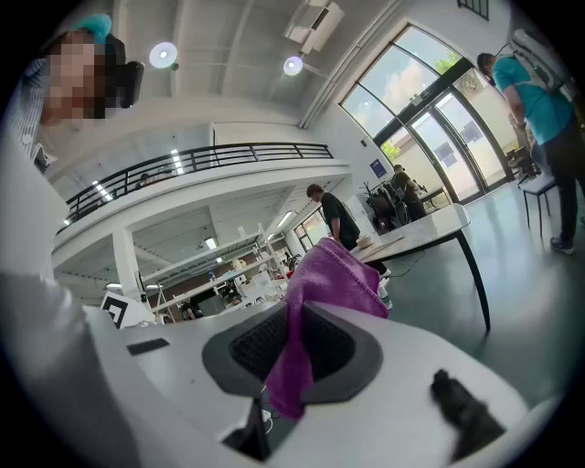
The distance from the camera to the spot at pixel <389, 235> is 1.15 metres.
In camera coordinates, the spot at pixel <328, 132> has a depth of 3.86 metres.
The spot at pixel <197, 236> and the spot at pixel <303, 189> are 3.19 metres apart.
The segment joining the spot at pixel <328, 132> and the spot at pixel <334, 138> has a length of 0.30 metres.
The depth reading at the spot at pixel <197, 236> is 3.05 metres.
